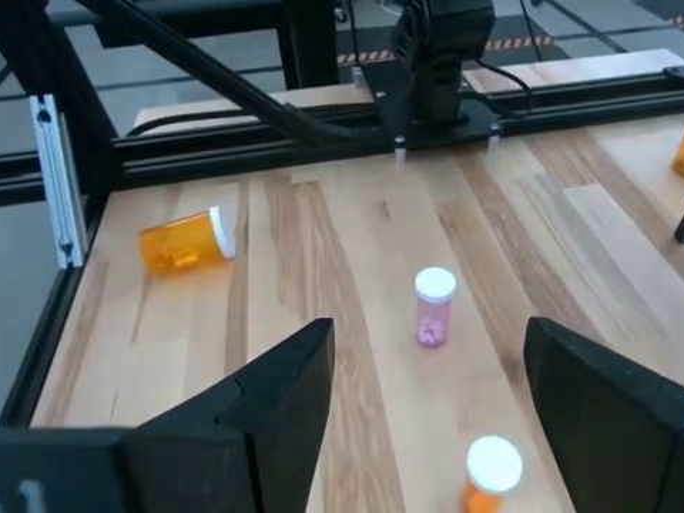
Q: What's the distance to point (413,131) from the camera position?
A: 49 cm.
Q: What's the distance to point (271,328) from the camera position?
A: 36 cm.
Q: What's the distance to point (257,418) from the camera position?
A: 6 cm.
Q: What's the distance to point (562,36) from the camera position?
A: 272 cm.
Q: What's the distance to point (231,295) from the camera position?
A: 39 cm.
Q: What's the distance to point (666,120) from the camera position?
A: 52 cm.
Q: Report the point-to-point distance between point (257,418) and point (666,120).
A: 63 cm.
